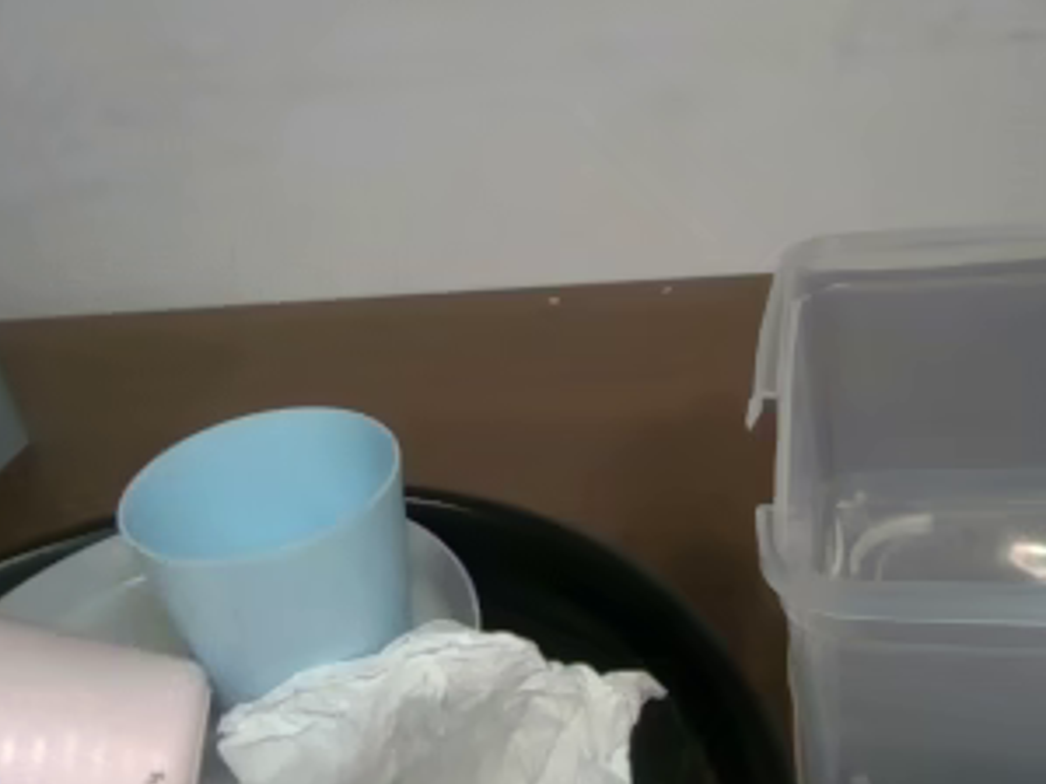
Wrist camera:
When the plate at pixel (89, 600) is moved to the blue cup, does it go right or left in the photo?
Right
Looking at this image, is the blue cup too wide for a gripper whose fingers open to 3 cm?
Yes
